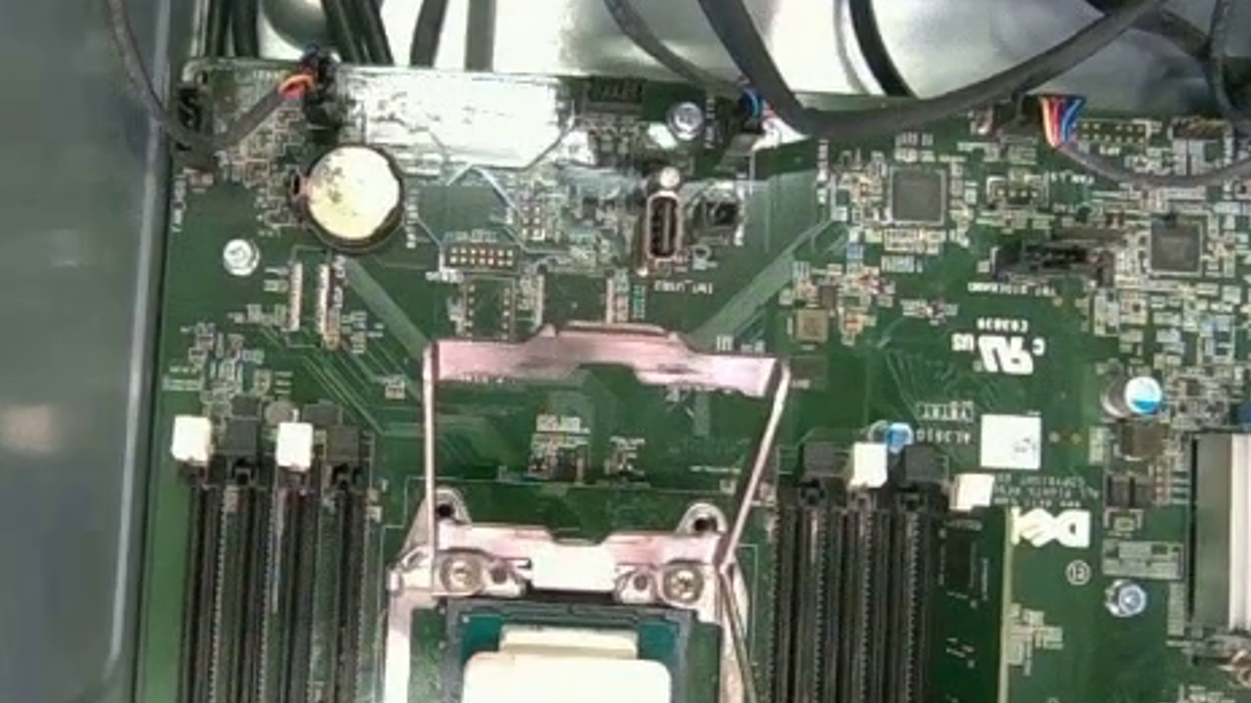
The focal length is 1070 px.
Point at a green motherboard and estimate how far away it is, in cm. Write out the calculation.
Location: (602, 394)
Opposite edges: (150, 516), (1192, 574)
Size in the image = sqrt((1192 - 150)^2 + (574 - 516)^2) = 1044 px
Real size: about 22.8 cm
Distance = focal length * real size / size in the image = 1070 * 22.8 / 1044 = 23.4 cm
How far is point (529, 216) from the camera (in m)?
0.234
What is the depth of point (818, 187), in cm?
23.5
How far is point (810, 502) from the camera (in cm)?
22.0
